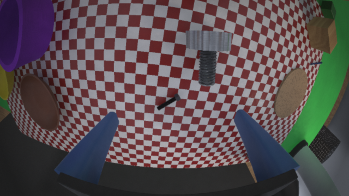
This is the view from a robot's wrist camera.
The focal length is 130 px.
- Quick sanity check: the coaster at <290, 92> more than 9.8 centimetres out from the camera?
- yes
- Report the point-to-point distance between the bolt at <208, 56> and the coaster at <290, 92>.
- 17.1 centimetres
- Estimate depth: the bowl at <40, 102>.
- 12.4 centimetres
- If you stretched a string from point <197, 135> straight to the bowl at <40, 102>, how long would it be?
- 24.6 centimetres
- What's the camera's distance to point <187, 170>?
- 54.9 centimetres
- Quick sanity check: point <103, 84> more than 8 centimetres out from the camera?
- yes
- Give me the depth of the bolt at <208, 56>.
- 10.0 centimetres
